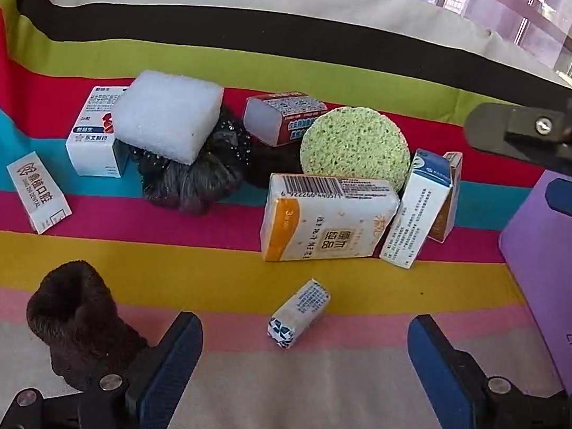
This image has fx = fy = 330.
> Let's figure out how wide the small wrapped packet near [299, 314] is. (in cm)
Just about 1.6cm.
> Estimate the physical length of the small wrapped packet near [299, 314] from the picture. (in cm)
Roughly 3.6cm.
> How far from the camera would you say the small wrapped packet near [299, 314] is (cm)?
About 14.9cm.
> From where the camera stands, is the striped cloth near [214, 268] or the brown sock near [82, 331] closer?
Closer: the brown sock
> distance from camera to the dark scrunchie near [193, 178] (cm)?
Depth: 18.6cm.
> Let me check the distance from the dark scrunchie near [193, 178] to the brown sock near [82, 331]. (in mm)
About 115mm, straight-line.
